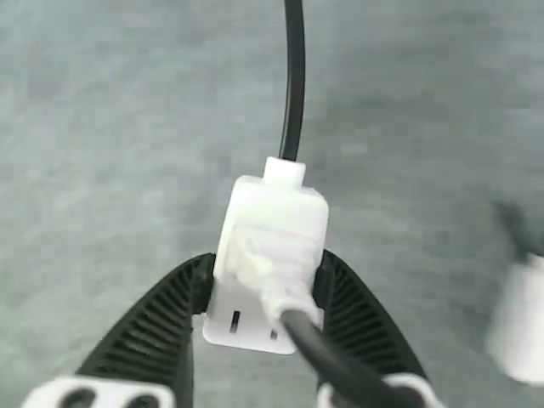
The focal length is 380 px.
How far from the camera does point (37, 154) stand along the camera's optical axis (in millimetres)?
196

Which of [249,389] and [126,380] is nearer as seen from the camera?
[126,380]

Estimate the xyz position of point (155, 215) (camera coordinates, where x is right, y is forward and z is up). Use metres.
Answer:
(-0.064, 0.196, -0.006)

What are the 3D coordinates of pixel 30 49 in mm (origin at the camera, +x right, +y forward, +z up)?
(-125, 190, 77)

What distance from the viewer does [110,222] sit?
0.648ft

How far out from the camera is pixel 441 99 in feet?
0.61

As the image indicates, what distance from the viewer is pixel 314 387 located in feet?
0.66

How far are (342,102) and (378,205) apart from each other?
5.4 centimetres

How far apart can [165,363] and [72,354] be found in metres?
0.16

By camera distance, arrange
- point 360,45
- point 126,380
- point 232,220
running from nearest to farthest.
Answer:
point 126,380 → point 232,220 → point 360,45

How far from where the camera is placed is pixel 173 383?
0.08 metres

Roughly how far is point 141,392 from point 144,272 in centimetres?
13.4

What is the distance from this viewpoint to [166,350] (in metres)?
0.09

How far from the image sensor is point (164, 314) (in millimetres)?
96

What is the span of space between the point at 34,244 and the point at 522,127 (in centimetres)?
25.2

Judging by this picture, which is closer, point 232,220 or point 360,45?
point 232,220

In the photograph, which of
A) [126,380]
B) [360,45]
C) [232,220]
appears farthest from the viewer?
[360,45]

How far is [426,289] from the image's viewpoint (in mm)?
196

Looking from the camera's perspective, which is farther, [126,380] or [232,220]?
[232,220]

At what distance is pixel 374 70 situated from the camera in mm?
185

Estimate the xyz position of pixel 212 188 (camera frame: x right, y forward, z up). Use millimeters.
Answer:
(-35, 194, 8)

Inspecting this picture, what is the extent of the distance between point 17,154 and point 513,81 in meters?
0.25

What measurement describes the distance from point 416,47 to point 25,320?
24.4cm
